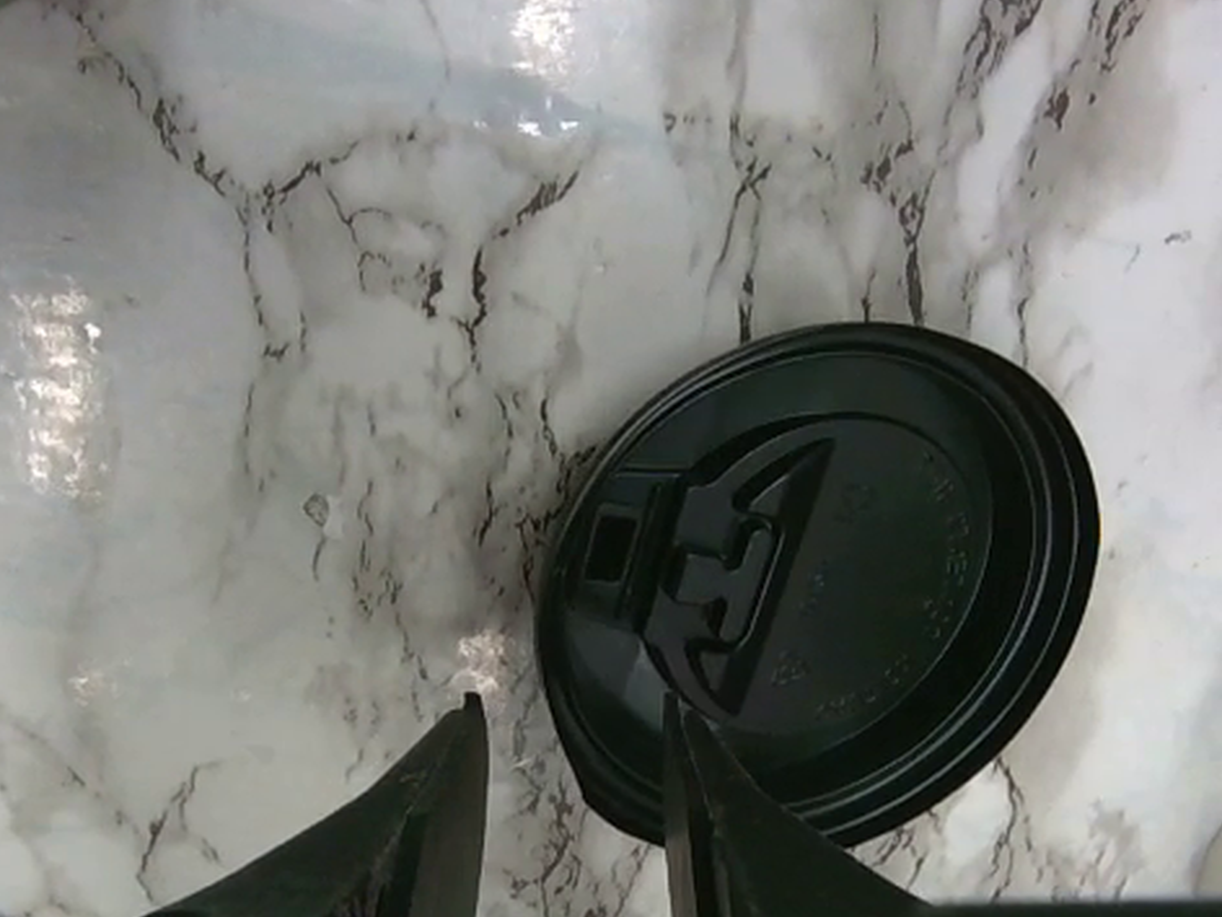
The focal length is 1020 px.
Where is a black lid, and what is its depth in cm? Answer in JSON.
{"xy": [832, 545], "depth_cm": 16.6}
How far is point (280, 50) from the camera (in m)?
0.131
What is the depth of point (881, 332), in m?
0.151
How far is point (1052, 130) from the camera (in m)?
0.152
